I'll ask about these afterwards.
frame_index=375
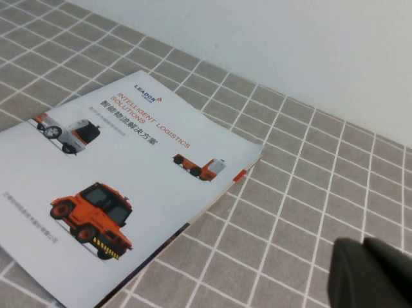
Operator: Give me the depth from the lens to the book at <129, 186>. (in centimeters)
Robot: 40.5cm
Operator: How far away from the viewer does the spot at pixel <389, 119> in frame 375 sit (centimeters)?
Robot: 57.4cm
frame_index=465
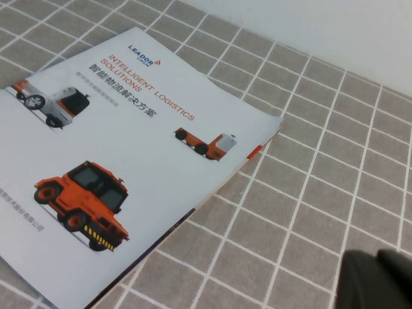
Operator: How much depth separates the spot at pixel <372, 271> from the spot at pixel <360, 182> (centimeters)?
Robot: 36.5cm
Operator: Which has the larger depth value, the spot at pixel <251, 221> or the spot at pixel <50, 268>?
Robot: the spot at pixel <251, 221>
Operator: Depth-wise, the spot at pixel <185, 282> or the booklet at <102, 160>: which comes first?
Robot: the spot at pixel <185, 282>
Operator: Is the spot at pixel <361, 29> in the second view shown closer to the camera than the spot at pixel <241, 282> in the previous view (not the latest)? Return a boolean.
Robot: false
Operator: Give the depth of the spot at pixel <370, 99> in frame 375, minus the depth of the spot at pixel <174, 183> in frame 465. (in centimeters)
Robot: 16.1cm
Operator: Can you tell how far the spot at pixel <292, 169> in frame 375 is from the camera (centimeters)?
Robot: 49.5cm
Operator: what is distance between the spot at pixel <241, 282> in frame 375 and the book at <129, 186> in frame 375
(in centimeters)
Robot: 14.7cm
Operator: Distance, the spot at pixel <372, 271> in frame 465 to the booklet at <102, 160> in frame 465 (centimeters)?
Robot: 32.5cm
